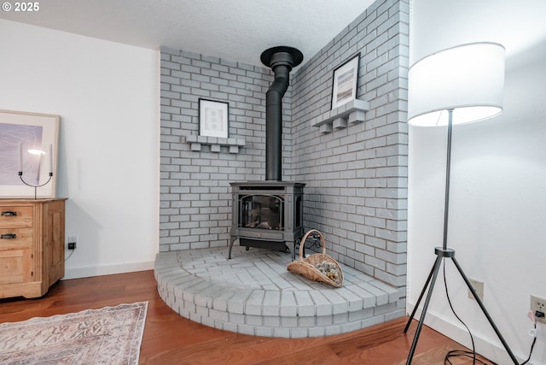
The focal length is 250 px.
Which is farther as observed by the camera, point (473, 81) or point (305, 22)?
point (305, 22)

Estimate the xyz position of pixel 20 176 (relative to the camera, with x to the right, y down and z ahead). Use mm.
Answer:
(-2222, -53, 2205)

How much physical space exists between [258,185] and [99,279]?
1.81 meters

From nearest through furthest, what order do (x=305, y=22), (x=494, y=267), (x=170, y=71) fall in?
(x=494, y=267)
(x=305, y=22)
(x=170, y=71)

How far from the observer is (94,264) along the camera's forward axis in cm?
253

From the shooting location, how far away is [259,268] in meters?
2.12

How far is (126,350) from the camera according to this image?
1.36 metres

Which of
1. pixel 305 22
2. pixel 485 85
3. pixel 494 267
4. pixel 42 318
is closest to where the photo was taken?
pixel 485 85

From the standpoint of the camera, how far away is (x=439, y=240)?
1.61m

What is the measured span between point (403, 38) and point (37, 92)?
3215mm

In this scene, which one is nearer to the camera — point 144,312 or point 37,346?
point 37,346

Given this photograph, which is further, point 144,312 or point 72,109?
point 72,109

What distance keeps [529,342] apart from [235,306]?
1.49 metres

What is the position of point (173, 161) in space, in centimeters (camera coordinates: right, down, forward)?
(-108, -22, 271)

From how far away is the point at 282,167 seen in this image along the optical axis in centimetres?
317

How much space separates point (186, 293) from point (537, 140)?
2.12m

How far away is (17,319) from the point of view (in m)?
1.68

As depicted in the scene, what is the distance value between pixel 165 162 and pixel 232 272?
1.40m

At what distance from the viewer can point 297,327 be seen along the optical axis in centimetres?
152

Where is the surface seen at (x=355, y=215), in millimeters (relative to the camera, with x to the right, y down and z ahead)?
(691, 279, 2102)

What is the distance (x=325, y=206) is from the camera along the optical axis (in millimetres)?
2510

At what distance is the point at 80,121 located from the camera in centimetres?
249

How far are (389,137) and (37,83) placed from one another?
3.17 meters
